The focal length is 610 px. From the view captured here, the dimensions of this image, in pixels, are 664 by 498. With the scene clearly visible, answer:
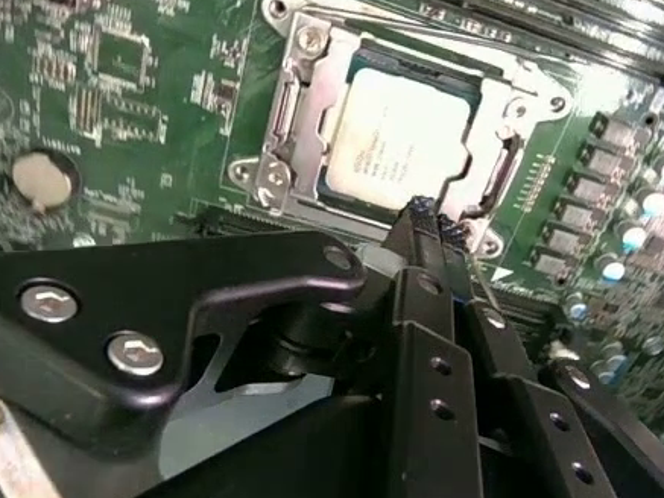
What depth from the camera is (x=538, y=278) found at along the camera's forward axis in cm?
22.6

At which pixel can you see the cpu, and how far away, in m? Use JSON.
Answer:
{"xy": [394, 135], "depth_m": 0.197}

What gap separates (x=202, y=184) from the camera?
220 mm

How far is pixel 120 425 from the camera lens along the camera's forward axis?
0.225ft

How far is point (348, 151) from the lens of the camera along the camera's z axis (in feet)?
0.660

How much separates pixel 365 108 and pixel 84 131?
0.321 ft

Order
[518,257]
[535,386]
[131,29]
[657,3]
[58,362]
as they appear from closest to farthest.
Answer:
[58,362] → [535,386] → [657,3] → [131,29] → [518,257]

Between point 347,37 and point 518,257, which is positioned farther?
point 518,257

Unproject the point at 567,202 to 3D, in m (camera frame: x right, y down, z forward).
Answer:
(0.083, -0.016, 0.207)

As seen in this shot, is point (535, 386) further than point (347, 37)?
No

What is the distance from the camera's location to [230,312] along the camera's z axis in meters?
0.092

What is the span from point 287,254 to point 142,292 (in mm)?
30

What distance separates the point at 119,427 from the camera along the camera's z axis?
6.9 cm

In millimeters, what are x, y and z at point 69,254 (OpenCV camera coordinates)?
(-35, 1, 82)

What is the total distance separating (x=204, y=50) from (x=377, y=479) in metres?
0.165

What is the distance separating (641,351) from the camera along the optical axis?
0.238 metres

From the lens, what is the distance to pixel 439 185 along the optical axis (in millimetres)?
204

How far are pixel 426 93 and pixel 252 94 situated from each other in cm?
5.7
